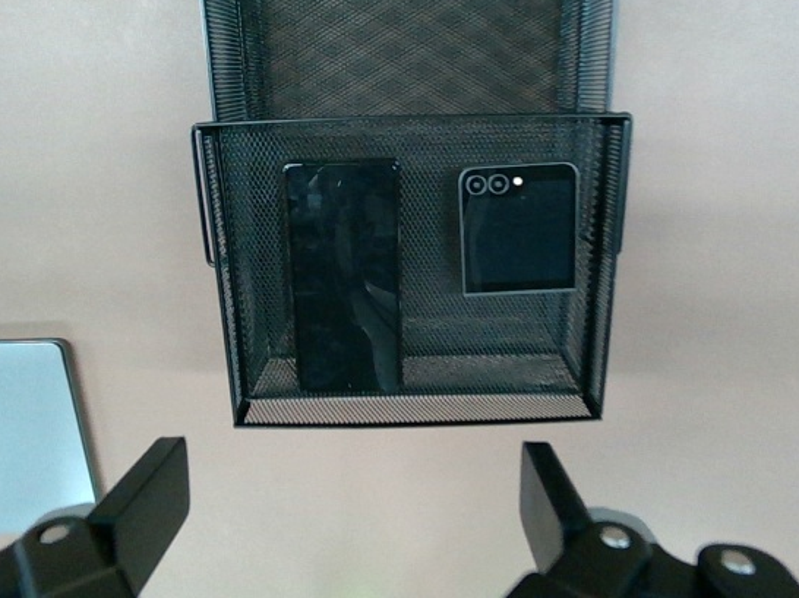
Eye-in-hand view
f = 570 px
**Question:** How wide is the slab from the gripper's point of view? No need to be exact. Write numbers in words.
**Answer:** seven centimetres

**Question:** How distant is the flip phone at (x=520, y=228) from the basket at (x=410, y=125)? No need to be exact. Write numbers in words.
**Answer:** nine centimetres

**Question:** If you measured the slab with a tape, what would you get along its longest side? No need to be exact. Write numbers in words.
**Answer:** fifteen centimetres

